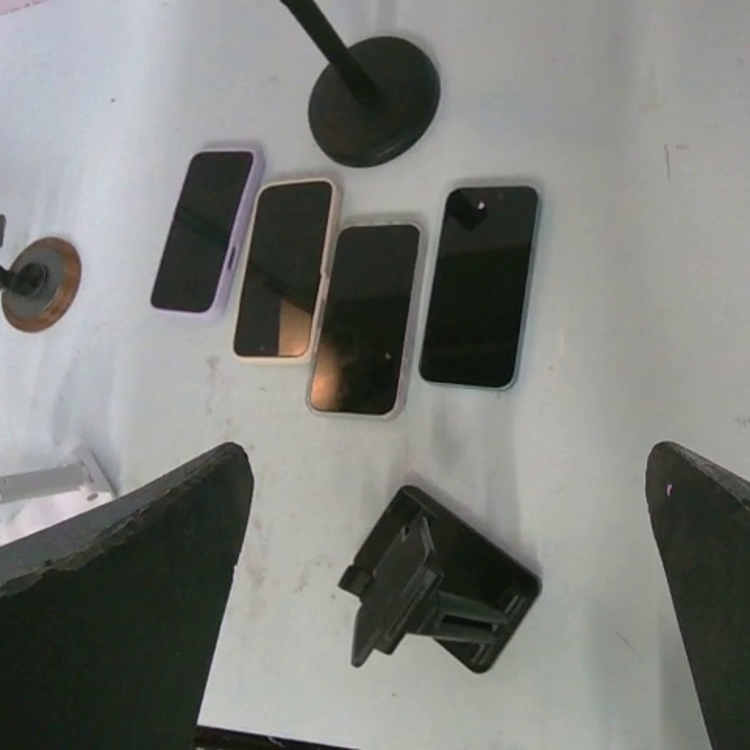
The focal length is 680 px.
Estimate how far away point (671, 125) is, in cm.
45.9
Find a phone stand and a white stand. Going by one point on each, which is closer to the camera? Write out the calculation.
Phone stand: pixel (416, 558), depth: about 33.6 cm
White stand: pixel (63, 491), depth: about 51.7 cm
Comparison: 33.6 < 51.7
Answer: phone stand
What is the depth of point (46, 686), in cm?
7.5
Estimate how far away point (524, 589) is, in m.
0.41
